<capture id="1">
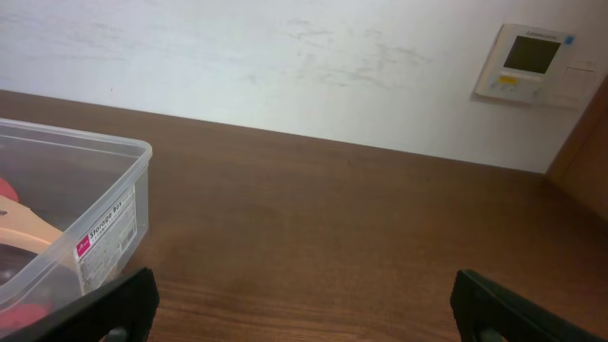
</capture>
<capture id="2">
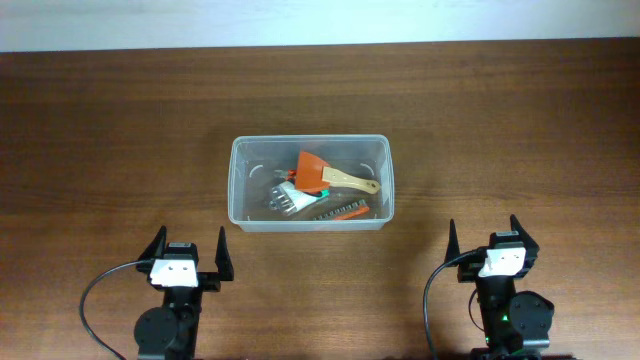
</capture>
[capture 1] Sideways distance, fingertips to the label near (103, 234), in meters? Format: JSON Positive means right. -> {"right_m": -0.150}
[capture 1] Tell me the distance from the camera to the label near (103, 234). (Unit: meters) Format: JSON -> {"result_m": 0.230}
